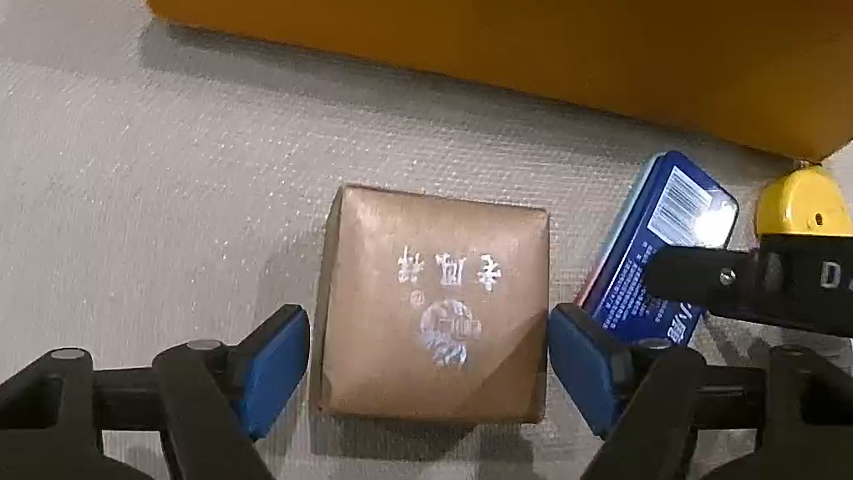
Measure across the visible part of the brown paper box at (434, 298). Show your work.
True span ≈ 5.3 cm
Edges: (424, 422), (443, 198)
Apparent span = √((443 - 424)² + (422 - 198)²) = 225 px
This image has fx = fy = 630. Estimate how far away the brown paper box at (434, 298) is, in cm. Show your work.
Depth = focal length · true span / apparent span = 630 · 5.3 / 225 = 14.8 cm
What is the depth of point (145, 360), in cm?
16.3
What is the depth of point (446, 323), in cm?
13.9
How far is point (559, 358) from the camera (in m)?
0.130
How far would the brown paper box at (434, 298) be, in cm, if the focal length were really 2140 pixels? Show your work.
Depth = focal length · true span / apparent span = 2140 · 5.3 / 225 = 50.4 cm
